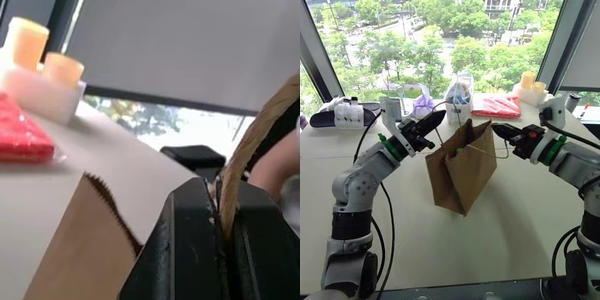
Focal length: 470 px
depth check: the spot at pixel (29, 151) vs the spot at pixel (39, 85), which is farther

Measured from the camera, the farther of the spot at pixel (29, 151) and the spot at pixel (39, 85) is the spot at pixel (39, 85).

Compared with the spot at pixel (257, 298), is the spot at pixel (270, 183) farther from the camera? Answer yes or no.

Yes.

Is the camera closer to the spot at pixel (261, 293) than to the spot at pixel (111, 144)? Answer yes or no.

Yes.

